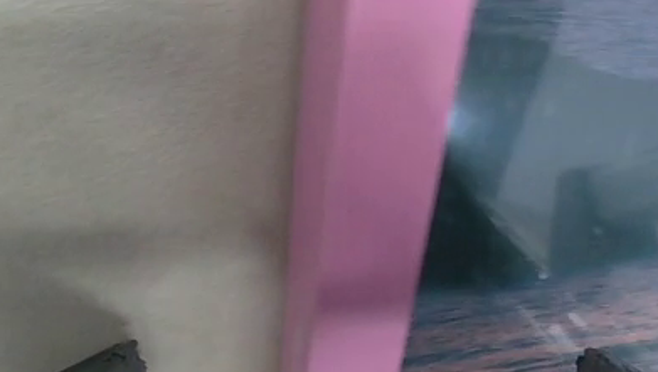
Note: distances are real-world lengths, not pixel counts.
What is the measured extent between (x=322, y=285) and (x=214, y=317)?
0.032 meters

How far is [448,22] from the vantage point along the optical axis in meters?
0.111

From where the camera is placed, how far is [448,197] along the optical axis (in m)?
0.141

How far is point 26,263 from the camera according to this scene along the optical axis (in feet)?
0.435

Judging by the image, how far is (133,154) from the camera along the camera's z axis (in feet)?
0.419

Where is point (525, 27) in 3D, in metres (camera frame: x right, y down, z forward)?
(0.035, -0.028, 0.127)

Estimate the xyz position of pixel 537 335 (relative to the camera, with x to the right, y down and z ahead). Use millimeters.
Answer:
(51, 36, 170)

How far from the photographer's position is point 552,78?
0.135 m

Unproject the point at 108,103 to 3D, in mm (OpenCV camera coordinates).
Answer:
(-35, -13, 122)

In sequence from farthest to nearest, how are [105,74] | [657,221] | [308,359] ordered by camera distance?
[657,221] > [308,359] > [105,74]

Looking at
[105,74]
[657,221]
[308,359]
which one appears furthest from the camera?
[657,221]

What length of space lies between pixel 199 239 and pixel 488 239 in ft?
0.193

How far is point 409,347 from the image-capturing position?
0.520 feet

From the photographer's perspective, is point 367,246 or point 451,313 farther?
point 451,313

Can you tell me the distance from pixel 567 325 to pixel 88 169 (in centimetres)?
11.5

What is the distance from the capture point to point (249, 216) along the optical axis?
0.141 meters

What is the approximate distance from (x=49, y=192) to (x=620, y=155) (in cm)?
11.1

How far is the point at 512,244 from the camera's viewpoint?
0.153m

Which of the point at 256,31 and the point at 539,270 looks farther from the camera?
the point at 539,270

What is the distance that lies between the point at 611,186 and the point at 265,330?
0.082 meters

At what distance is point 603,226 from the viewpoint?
158 millimetres

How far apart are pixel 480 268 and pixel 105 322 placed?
0.077 metres
